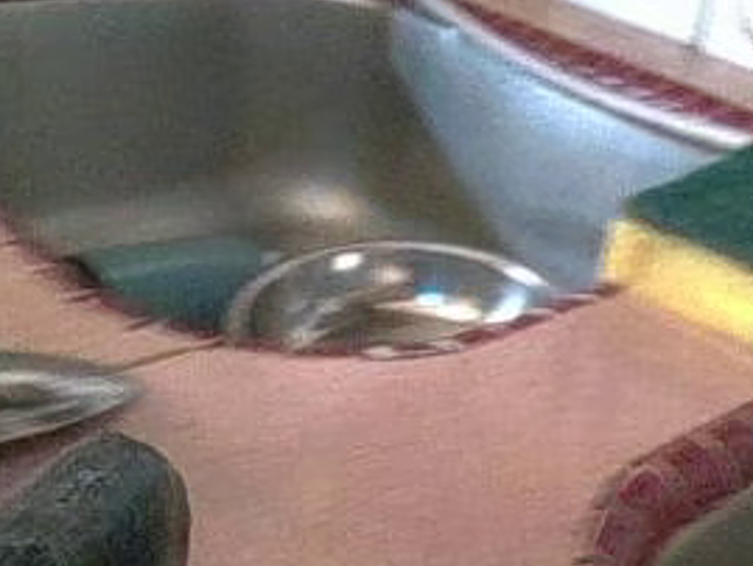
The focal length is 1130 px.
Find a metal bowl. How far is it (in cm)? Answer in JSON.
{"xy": [373, 295], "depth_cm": 51.0}
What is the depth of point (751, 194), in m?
0.36
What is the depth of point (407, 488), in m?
0.25
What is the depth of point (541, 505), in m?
0.25
